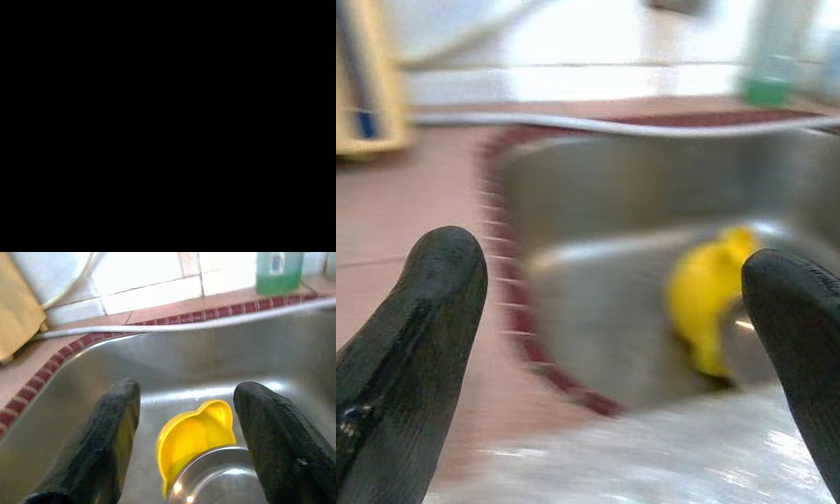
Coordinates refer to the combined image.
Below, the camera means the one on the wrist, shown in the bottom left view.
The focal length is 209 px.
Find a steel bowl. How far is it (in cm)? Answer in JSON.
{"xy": [220, 480], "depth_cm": 26.6}
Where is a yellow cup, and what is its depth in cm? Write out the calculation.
Pixel: (192, 433)
Opposite edges: (158, 466), (231, 409)
Size in pixels = sqrt((231 - 158)**2 + (466 - 409)**2) = 93 px
True size ~ 11.6 cm
Distance = focal length * true size / size in pixels = 209 * 11.6 / 93 = 26.1 cm
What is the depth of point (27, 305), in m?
0.35
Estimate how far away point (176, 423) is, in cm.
27.0
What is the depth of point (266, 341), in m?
0.31
